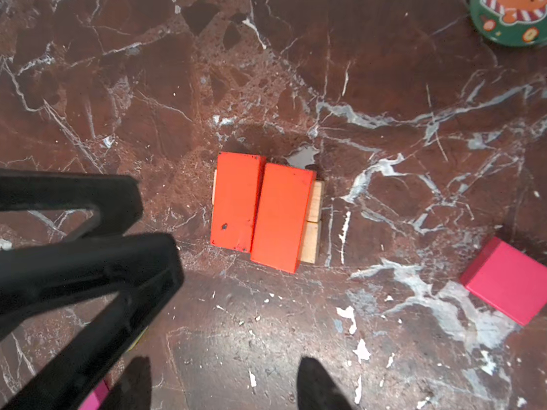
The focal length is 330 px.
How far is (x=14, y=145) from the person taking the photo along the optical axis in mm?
311

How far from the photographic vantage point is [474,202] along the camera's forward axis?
211 mm

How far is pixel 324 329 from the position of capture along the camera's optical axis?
0.242m

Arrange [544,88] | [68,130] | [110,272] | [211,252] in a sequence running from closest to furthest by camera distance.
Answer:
[110,272] → [544,88] → [211,252] → [68,130]

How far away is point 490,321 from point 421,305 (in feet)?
0.112

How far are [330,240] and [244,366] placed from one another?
0.373 ft

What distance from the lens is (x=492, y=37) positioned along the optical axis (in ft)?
0.638

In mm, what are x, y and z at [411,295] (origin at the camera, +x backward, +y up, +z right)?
(-225, -51, 82)

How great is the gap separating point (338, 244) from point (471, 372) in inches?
3.82

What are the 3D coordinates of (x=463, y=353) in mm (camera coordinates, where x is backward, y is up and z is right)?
(-221, -80, 107)

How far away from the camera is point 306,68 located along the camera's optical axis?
0.747 feet

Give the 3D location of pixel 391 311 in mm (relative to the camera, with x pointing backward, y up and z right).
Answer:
(-229, -62, 71)

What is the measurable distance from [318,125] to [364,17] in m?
0.068

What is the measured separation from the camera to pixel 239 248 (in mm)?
222

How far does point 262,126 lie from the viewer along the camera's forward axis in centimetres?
23.9

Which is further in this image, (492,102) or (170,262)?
(492,102)

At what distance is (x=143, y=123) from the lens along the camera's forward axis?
266mm

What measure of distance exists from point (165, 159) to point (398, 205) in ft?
0.568

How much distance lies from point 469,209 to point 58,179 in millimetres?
212

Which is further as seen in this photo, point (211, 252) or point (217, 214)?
point (211, 252)

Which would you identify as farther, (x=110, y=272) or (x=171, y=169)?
(x=171, y=169)

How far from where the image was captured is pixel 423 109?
213mm

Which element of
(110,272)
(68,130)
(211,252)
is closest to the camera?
(110,272)
